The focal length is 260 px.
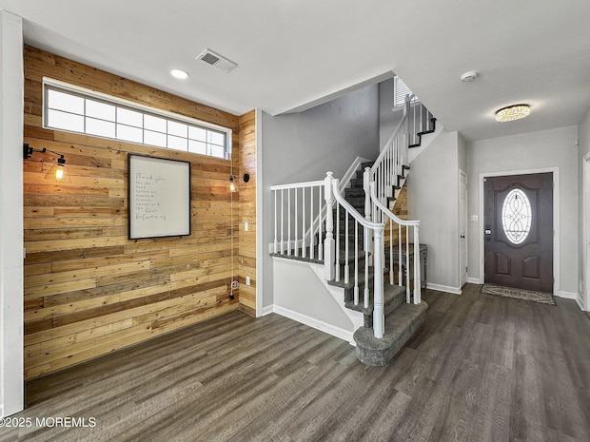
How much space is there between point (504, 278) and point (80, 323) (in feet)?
20.0

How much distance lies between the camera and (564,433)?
5.22 ft

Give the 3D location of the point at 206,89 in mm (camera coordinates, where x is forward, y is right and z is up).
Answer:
(2989, -1006, 1489)

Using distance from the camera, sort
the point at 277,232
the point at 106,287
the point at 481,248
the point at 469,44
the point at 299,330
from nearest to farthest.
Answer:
the point at 469,44 < the point at 106,287 < the point at 299,330 < the point at 277,232 < the point at 481,248

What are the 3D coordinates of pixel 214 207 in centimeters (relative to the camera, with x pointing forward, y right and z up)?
(347, -106, 18)

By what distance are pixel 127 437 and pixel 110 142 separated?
8.13 feet

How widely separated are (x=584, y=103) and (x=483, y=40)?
2.35 meters

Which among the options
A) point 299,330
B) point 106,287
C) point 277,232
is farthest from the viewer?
point 277,232

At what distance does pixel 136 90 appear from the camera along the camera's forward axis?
111 inches

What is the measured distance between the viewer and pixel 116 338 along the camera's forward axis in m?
2.68

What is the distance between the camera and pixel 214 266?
3.48 metres

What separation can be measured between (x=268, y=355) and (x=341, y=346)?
74cm

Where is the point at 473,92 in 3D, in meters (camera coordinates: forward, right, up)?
(2.94, 2.03, 1.46)

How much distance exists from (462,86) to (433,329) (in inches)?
108

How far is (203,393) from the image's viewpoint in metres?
2.04

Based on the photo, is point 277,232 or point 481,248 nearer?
point 277,232

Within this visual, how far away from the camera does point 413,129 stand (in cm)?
507

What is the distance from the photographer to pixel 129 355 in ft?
8.49

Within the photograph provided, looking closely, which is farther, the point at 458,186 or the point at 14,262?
the point at 458,186

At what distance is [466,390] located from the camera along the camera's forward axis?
6.57 ft

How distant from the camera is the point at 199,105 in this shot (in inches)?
131

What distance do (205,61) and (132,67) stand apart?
0.76 meters

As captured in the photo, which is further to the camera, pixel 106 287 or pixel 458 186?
pixel 458 186
